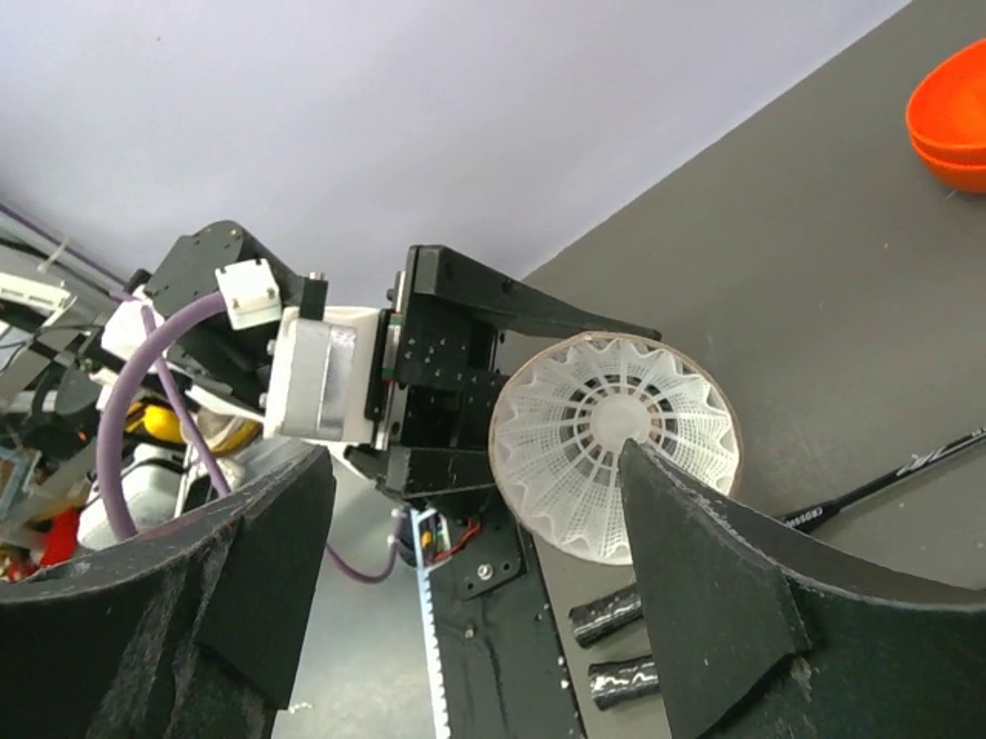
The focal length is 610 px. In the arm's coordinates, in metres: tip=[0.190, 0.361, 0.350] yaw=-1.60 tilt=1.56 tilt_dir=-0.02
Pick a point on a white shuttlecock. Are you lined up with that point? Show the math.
White shuttlecock: pixel (596, 391)
Where the gripper would land if lowered vertically: (588, 542)
Error right in the picture ≈ 0.016 m
Error up in the picture ≈ 0.042 m
Picture right, in the arm's axes = (cos(yaw), sin(yaw)) = (cos(-1.60), sin(-1.60)) = (-0.029, -1.000)
Picture up, in the arm's axes = (-sin(yaw), cos(yaw)) = (1.000, -0.029)
Move = error right × picture right + error up × picture up = 0.016 × (-0.029, -1.000) + 0.042 × (1.000, -0.029) = (0.042, -0.017) m
New position = tip + move = (0.190, 0.361) + (0.042, -0.017) = (0.232, 0.344) m
Distance to move = √(0.042² + (-0.017)²) = 0.045 m
Lined up (within 0.02 m)? 0.045 ≥ 0.02, so no
